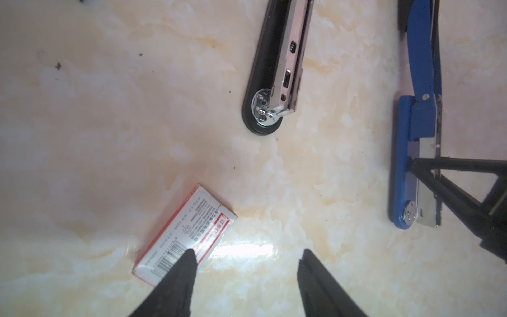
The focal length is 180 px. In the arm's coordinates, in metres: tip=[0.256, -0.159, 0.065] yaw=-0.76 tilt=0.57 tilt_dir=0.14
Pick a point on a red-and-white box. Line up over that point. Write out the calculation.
Red-and-white box: pixel (194, 229)
Where the gripper would land: (223, 225)
Error right in the image ≈ -0.022 m
Error up in the image ≈ 0.000 m
Image right, in the arm's axes = (cos(yaw), sin(yaw)) = (cos(-0.76), sin(-0.76)) = (0.725, -0.689)
Image up, in the arm's axes = (-sin(yaw), cos(yaw)) = (0.689, 0.725)
Move = error right × image right + error up × image up = -0.022 × (0.725, -0.689) + 0.000 × (0.689, 0.725) = (-0.016, 0.015) m
New position = tip + move = (0.256, -0.159) + (-0.016, 0.015) = (0.240, -0.144) m
Distance to move = √((-0.016)² + 0.015²) = 0.022 m
Already lined up (within 0.02 m)? 0.022 ≥ 0.02, so no
